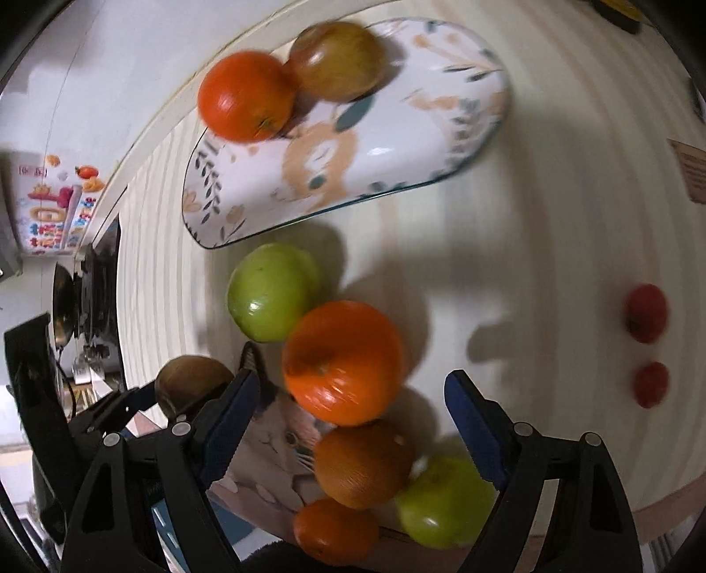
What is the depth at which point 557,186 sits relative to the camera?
111mm

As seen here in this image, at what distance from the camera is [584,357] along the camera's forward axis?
0.106 m

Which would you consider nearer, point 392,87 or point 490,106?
point 490,106

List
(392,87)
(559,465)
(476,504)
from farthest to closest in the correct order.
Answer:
(392,87)
(476,504)
(559,465)

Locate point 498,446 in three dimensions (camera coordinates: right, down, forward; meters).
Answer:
(0.043, 0.043, 0.064)

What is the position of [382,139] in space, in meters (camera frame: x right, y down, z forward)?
(0.019, -0.099, 0.148)

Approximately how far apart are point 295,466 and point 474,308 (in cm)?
18.0

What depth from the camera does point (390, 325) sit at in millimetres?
132

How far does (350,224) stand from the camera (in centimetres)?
16.7

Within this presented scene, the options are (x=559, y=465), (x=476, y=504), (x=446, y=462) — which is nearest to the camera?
(x=559, y=465)

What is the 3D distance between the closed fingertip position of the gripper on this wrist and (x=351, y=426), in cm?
2.9

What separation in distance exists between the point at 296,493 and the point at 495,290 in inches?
8.73

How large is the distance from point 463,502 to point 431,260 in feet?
0.424

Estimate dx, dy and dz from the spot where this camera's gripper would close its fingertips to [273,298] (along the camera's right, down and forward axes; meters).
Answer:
(-0.042, -0.037, 0.009)

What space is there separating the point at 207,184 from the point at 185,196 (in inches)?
0.95

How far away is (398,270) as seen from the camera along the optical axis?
15.4 cm

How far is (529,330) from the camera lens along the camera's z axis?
0.401 ft

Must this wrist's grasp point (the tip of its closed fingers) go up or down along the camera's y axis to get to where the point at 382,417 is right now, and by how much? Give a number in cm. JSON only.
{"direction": "down", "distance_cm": 3.6}

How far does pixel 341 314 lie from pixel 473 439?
78mm

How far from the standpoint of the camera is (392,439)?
0.125 metres

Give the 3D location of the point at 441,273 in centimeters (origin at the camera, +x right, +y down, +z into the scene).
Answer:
(4.9, -1.4, 14.4)

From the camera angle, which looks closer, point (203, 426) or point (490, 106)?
point (203, 426)

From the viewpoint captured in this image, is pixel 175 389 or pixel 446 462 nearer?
pixel 446 462

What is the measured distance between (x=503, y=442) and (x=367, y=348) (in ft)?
0.225

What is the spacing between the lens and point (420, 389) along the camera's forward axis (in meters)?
0.149

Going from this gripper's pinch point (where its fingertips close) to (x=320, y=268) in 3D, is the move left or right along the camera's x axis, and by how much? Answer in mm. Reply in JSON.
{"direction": "left", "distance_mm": 21}

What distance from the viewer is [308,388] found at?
0.124m
